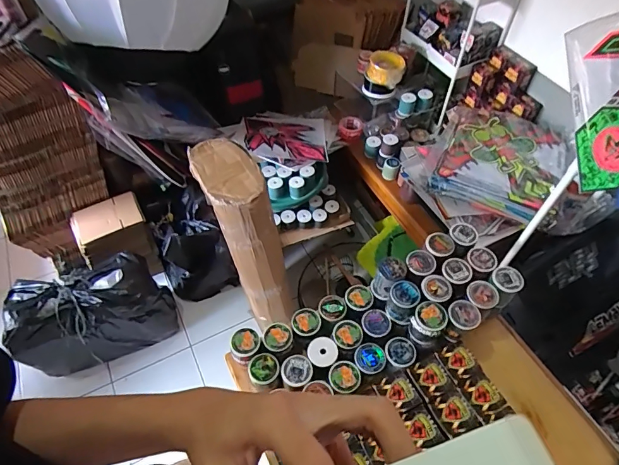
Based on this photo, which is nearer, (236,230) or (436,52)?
(236,230)

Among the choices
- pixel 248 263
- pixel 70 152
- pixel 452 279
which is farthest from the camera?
pixel 70 152

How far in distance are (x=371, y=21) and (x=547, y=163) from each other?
37.59 inches

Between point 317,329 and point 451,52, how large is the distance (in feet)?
3.886

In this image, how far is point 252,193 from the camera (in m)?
0.982

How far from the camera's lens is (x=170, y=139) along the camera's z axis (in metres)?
1.489

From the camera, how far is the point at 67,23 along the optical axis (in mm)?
1343

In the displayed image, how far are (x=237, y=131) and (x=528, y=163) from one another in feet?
3.442

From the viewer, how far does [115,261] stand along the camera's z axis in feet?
4.581

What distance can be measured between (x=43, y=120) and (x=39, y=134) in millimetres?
55

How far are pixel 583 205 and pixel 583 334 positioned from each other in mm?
411

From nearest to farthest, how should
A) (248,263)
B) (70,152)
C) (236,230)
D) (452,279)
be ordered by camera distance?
1. (452,279)
2. (236,230)
3. (248,263)
4. (70,152)

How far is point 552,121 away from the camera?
1428 mm

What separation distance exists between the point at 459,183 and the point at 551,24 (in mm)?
620

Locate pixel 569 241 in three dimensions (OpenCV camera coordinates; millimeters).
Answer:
(787, 26, 1247)

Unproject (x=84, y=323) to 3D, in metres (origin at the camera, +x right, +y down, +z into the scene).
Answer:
(-0.710, 0.288, 1.298)

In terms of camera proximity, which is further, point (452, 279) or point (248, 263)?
point (248, 263)

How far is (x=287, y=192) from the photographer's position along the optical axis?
60.31 inches

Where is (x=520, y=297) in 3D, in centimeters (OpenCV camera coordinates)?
(64.4, 19.9, 125.5)

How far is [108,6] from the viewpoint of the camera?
56.37 inches

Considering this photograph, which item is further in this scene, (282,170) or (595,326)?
(282,170)

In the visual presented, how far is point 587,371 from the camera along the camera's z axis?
1.388m

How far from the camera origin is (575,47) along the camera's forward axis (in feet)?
2.966
